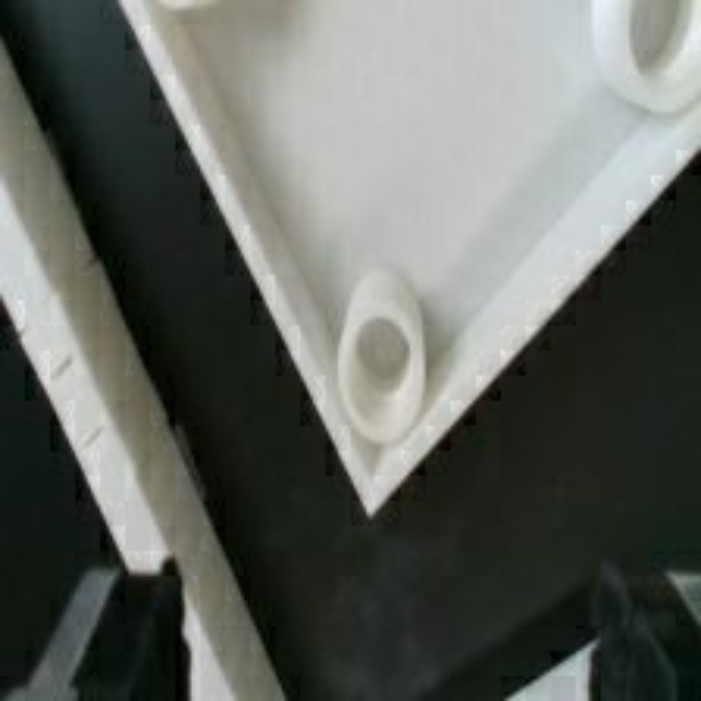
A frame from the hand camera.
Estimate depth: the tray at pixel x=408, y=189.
7.8 inches.

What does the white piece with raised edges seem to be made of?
It seems to be made of plastic.

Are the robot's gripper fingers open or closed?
Open, spread apart

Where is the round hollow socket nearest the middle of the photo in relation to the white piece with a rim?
The socket is inside the white piece, tucked into its corner.

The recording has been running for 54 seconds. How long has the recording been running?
It has been running for 54 seconds.

